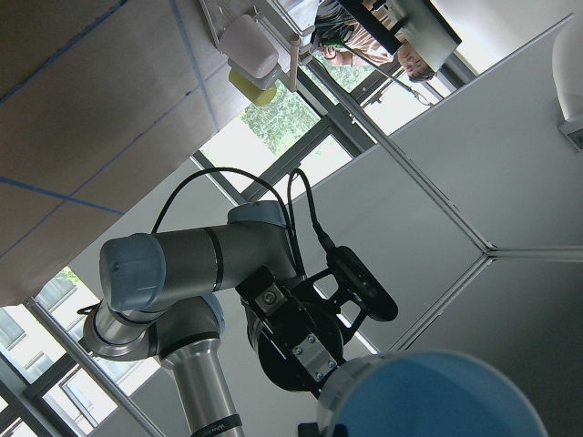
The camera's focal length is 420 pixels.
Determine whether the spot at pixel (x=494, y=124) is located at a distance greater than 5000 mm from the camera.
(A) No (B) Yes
A
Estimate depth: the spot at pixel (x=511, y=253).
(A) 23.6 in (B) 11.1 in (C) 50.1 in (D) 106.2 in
C
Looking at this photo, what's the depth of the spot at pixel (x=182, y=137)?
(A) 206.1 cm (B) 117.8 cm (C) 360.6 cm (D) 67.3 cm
B
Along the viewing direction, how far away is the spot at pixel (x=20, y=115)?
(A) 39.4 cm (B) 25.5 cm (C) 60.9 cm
C
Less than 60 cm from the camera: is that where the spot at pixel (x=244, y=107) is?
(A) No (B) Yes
A
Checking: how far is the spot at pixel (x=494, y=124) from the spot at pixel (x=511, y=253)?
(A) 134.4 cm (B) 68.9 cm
A
